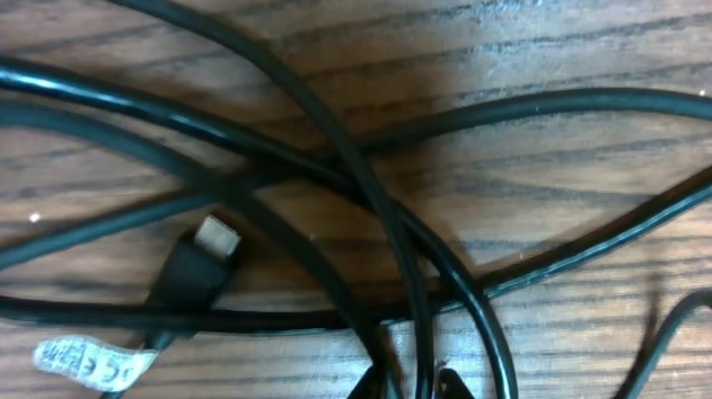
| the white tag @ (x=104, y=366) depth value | 0.09 meters |
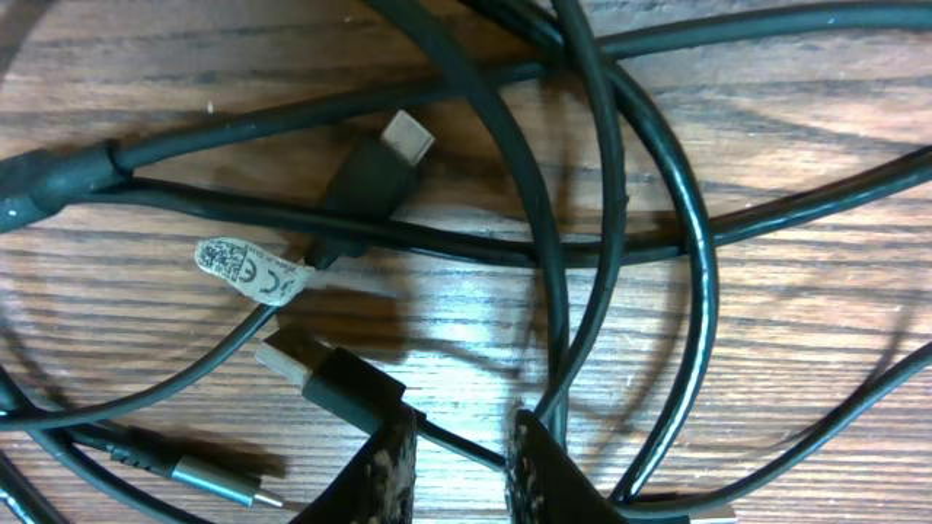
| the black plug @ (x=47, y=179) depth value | 0.07 meters |
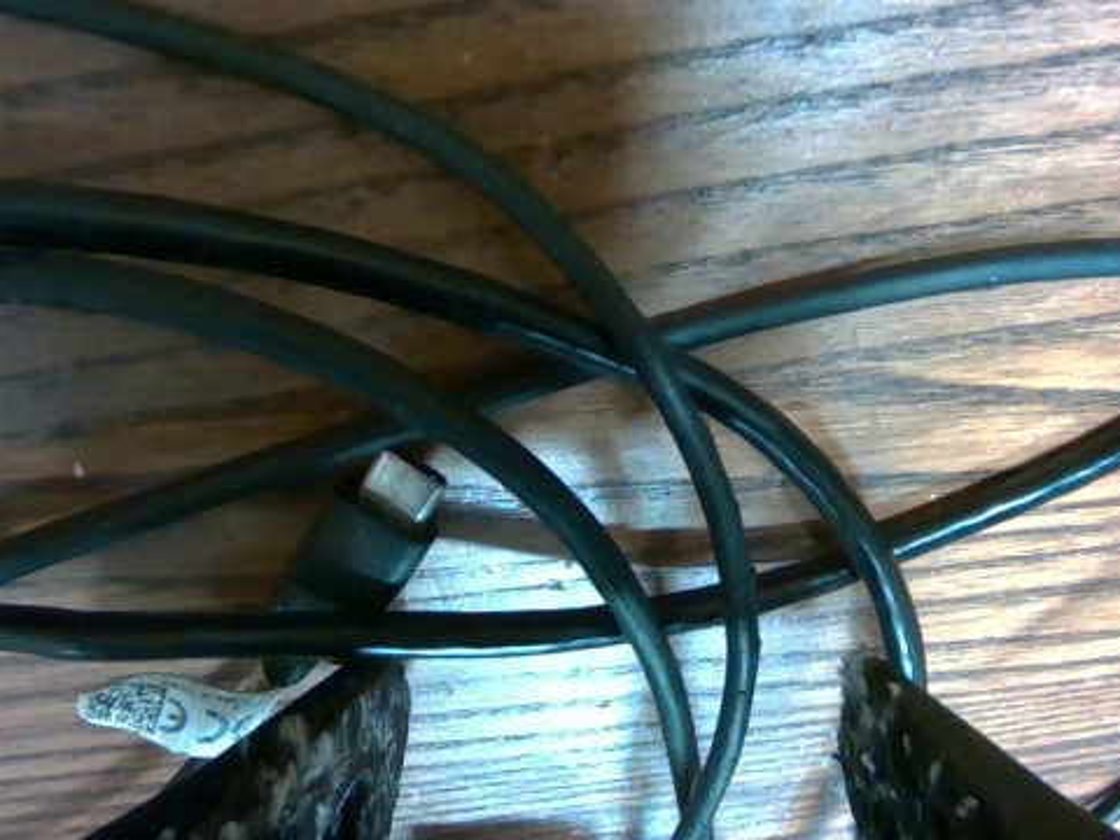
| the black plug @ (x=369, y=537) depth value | 0.08 meters |
